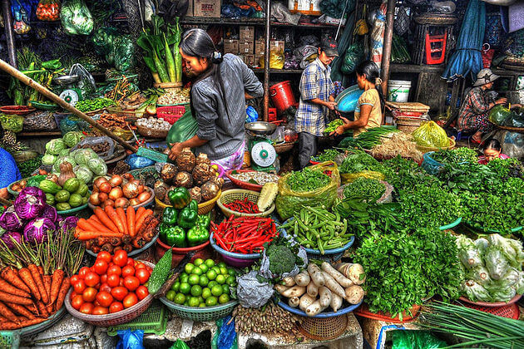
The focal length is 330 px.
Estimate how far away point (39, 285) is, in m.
2.330
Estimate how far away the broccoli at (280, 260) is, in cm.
234.8
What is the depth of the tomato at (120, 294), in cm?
222.3
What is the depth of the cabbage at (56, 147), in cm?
453.9
